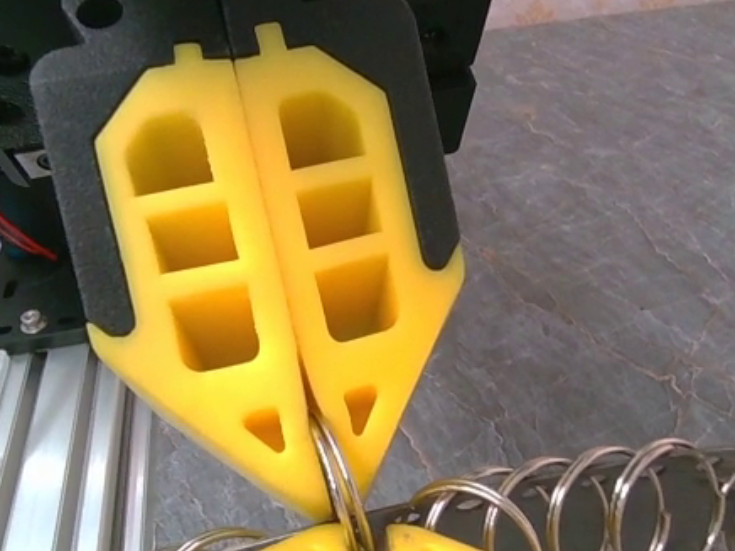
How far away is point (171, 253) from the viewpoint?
3.58 inches

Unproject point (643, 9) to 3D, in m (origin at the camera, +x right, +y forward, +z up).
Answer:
(0.304, 0.735, 0.293)

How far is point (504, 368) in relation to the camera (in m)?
0.321

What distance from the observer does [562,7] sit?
2.351 ft

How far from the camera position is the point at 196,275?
0.087 metres

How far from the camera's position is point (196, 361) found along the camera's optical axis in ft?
0.304

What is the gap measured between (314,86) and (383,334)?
35mm

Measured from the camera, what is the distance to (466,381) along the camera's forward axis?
0.316 meters

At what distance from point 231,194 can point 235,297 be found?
0.044 feet

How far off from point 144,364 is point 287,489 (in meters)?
0.025

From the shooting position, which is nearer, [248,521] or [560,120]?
[248,521]

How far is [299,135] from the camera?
9.7cm

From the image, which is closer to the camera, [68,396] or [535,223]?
[68,396]

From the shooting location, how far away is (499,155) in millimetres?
473

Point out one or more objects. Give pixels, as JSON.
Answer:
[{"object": "ring", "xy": [343, 484]}]

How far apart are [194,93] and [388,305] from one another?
3.9 cm

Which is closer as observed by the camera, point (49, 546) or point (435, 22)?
point (435, 22)

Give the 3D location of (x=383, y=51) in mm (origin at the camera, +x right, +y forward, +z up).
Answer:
(2, 94, 31)
